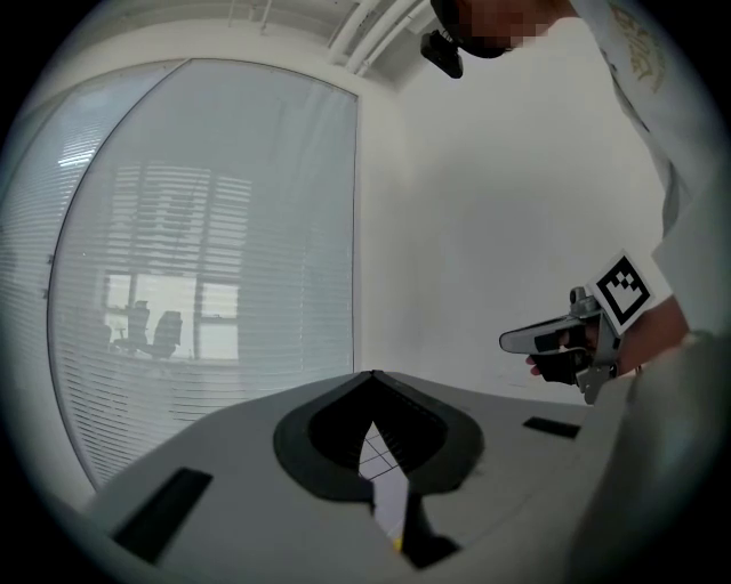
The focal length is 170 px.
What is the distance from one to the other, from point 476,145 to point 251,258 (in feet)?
2.785

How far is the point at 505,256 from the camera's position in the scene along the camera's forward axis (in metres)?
0.420

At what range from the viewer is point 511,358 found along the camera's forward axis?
38.0cm

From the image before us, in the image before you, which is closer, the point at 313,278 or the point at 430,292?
the point at 313,278

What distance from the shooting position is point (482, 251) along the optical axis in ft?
1.577

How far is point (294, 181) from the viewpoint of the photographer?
19.11 inches

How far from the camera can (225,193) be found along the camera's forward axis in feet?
1.226

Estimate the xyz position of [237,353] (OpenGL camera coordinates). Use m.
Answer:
(-0.331, -0.163, -0.363)

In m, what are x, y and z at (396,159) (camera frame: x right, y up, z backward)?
(0.153, 0.676, -0.761)

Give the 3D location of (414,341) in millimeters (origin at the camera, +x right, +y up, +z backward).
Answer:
(183, -206, -647)

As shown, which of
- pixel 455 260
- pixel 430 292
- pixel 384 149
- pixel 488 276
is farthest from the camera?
pixel 384 149

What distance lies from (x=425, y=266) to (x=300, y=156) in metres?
0.631

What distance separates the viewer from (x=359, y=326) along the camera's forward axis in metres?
0.541

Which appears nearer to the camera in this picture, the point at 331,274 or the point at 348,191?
the point at 331,274

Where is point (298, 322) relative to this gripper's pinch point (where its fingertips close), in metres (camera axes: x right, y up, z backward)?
(-0.199, -0.038, -0.346)

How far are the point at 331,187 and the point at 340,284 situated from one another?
1.150 feet

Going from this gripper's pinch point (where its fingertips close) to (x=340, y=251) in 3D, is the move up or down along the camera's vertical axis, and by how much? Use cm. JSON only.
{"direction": "up", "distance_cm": 17.6}

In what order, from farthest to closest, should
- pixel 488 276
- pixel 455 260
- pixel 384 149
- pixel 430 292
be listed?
pixel 384 149 > pixel 430 292 > pixel 455 260 > pixel 488 276

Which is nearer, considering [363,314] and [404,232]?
[363,314]

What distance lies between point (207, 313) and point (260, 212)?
30.9cm

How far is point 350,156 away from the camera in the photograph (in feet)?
2.011

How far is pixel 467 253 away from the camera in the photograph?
0.525 meters

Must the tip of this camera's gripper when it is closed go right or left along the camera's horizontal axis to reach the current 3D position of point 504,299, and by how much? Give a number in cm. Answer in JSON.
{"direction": "right", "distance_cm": 38.5}

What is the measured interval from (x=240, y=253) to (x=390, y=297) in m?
0.489

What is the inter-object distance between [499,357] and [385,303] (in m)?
0.400

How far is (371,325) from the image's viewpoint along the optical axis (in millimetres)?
561

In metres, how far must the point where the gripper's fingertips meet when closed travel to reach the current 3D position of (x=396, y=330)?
0.520
